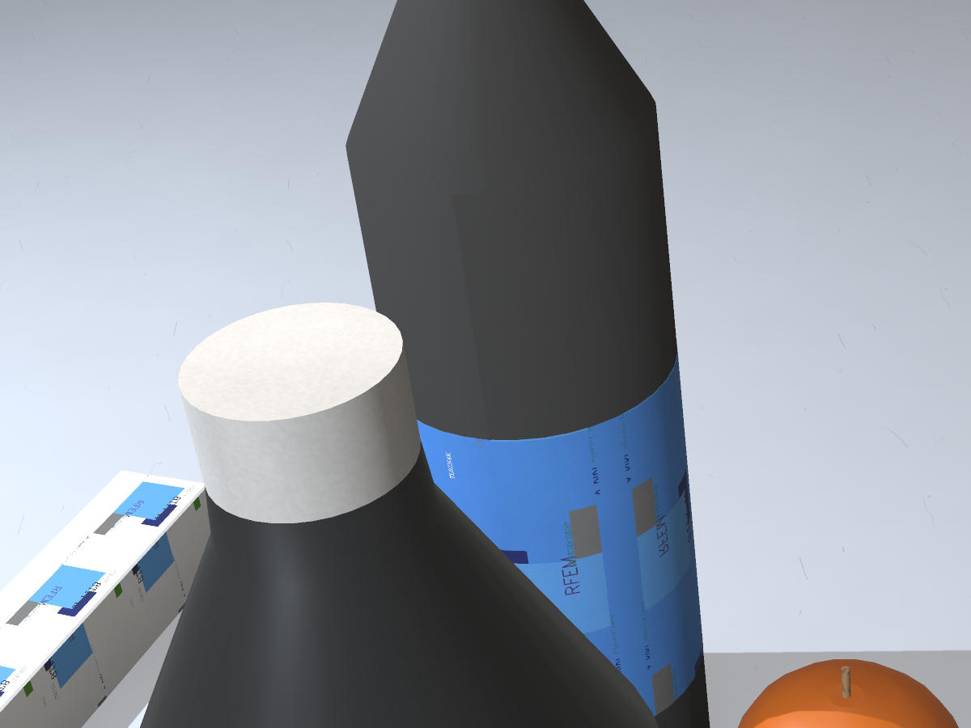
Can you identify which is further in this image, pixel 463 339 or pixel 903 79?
pixel 903 79

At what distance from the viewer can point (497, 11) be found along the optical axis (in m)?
0.448

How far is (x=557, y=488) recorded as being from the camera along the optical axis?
499 mm

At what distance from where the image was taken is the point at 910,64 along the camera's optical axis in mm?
1079

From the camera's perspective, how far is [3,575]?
2.415 ft

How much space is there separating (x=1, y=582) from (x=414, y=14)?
0.379 metres

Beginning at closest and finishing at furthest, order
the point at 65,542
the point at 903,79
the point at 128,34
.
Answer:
1. the point at 65,542
2. the point at 903,79
3. the point at 128,34

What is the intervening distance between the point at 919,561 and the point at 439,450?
245 mm

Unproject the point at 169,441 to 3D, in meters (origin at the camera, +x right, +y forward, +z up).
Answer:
(-0.148, 0.811, -0.036)

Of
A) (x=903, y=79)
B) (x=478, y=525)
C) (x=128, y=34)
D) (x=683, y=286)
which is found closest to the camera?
(x=478, y=525)

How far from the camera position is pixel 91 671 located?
25.44 inches

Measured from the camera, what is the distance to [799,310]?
83.9cm

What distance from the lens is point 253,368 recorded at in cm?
22.8

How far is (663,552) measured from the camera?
0.529 meters

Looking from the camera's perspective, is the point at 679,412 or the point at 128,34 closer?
the point at 679,412

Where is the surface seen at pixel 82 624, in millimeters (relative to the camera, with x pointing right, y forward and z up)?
(-148, 639, -96)

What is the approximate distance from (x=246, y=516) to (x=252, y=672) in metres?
0.022

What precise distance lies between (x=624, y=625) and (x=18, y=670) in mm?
228

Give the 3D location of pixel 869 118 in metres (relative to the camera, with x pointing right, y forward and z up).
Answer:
(0.225, 1.018, 0.144)

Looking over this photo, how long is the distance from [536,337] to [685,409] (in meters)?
0.314

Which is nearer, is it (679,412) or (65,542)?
(679,412)

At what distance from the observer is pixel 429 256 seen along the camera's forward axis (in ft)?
1.532

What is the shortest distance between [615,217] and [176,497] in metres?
0.298
